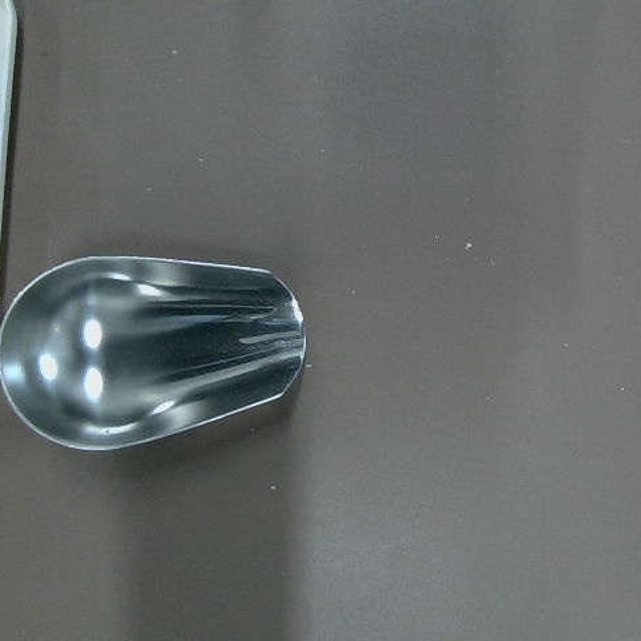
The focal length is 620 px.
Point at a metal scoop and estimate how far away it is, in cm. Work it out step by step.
Position in the image: (154, 351)
Edge pixels: (150, 258), (150, 441)
Size in the image = 441 - 258 = 183 px
Real size ≈ 9.7 cm
Depth = focal length * real size / size in the image = 620 * 9.7 / 183 = 32.9 cm
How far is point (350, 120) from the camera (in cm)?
35.3
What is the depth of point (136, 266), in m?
0.33
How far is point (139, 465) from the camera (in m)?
0.35
